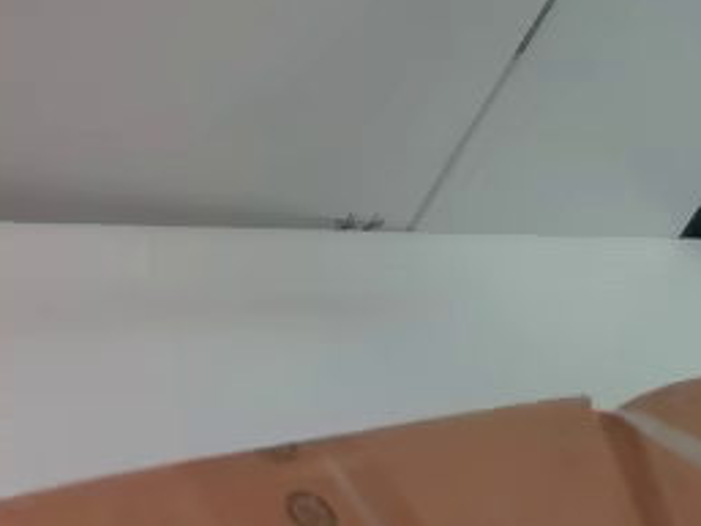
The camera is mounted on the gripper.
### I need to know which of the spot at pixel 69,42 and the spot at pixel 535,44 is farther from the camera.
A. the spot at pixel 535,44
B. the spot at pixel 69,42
A

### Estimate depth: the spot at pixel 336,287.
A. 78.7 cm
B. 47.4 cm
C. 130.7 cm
A

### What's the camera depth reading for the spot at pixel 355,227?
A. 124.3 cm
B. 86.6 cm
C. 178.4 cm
B

